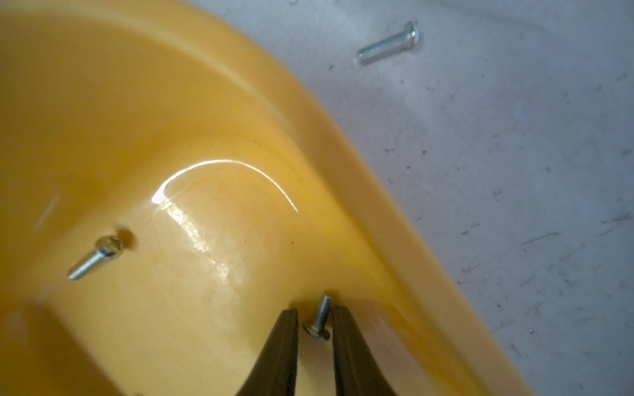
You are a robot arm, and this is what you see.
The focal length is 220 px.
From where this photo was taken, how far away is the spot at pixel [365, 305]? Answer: Roughly 9.5 centimetres from the viewpoint.
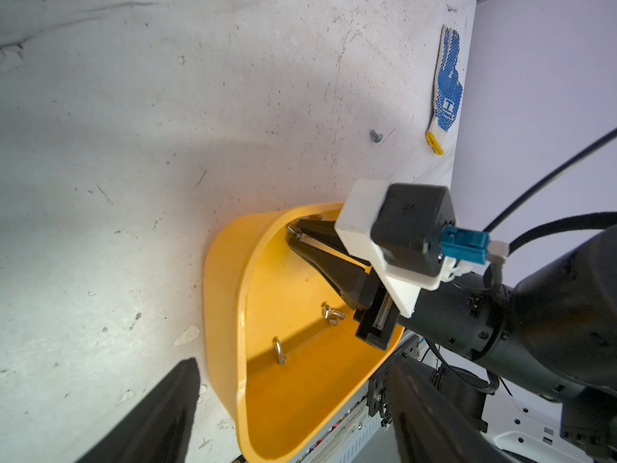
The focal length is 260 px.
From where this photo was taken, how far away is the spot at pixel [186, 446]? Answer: Roughly 8.5 centimetres from the viewpoint.
